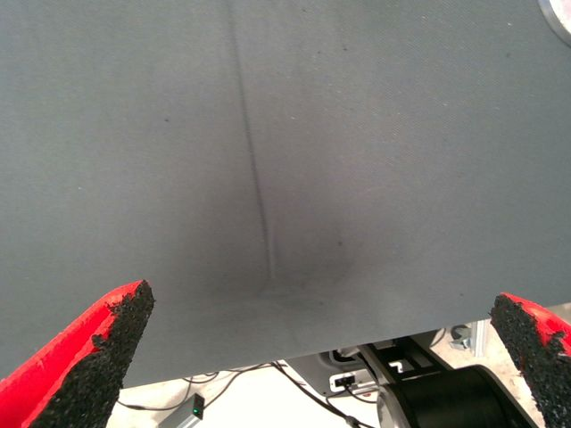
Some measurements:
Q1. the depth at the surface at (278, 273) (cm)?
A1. 22.7 cm, roughly.

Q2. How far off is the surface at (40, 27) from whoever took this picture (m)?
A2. It's 0.168 m away.

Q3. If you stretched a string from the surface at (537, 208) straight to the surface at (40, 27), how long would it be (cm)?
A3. ~31.6 cm

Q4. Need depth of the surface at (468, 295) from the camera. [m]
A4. The surface at (468, 295) sits about 0.254 m away.

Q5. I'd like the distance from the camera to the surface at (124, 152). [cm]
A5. 19.1 cm from the camera.

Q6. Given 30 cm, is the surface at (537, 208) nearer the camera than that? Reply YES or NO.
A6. YES

